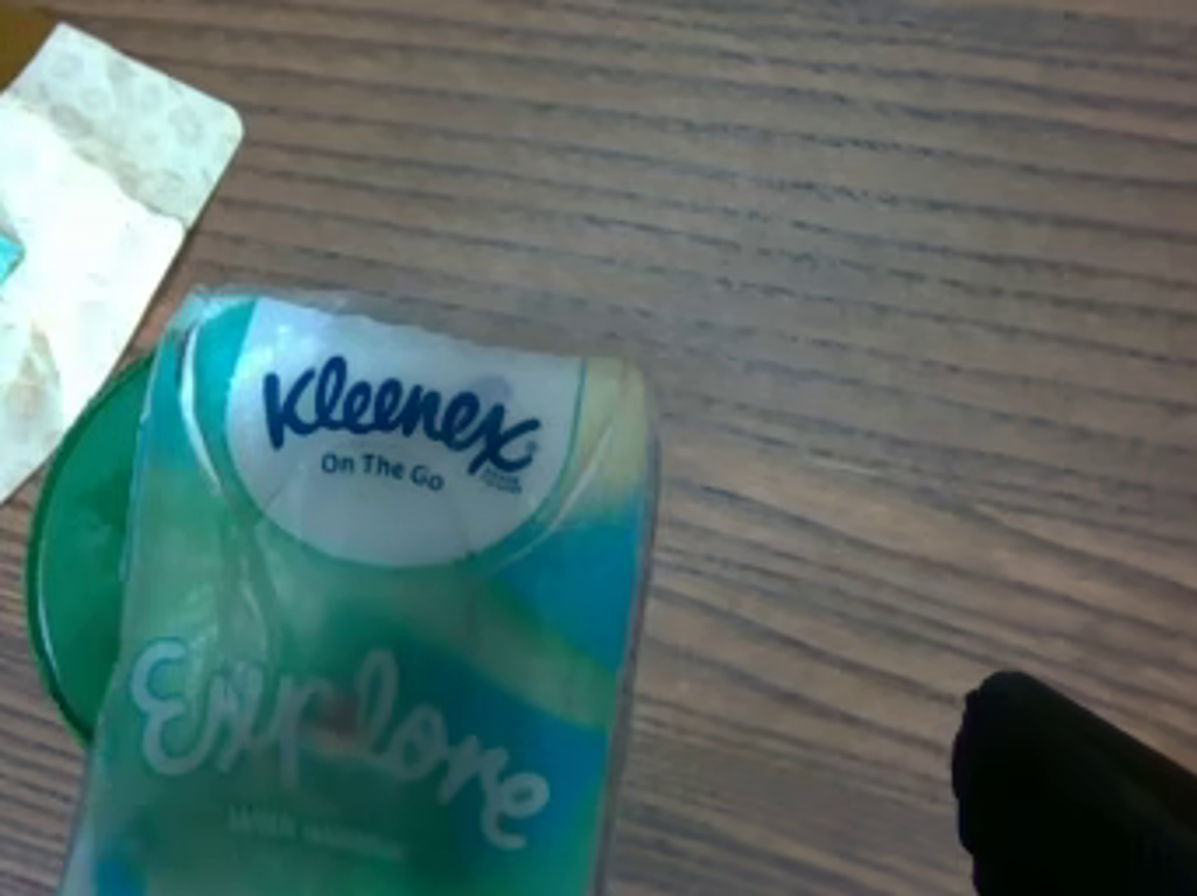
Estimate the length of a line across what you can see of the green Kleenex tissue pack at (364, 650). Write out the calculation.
Actual size ≈ 5.1 cm
Endpoints: (121, 609), (628, 696)
Apparent size = √((628 − 121)² + (696 − 609)²) = 514 px
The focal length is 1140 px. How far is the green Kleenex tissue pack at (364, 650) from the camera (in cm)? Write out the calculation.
Depth = focal length × actual size ÷ apparent size = 1140 × 5.1 ÷ 514 = 11.3 cm
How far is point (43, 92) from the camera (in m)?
0.225
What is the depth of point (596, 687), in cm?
11.3
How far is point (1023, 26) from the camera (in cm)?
23.2
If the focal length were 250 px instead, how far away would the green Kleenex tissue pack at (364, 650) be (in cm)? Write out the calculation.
Depth = focal length × actual size ÷ apparent size = 250 × 5.1 ÷ 514 = 2.5 cm
